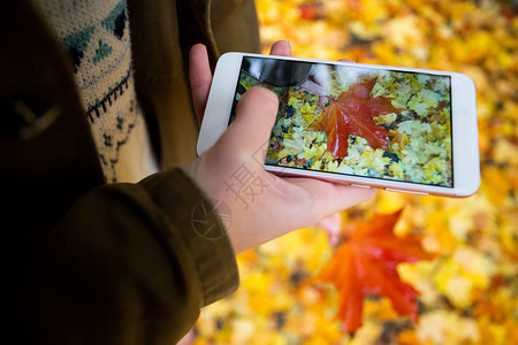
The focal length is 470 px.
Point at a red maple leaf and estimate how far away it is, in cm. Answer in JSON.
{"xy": [372, 268], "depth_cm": 36.4}
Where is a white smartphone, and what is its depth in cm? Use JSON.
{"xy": [358, 122], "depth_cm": 27.3}
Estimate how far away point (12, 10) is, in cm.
15.0
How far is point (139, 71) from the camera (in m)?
0.269
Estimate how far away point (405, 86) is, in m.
0.283
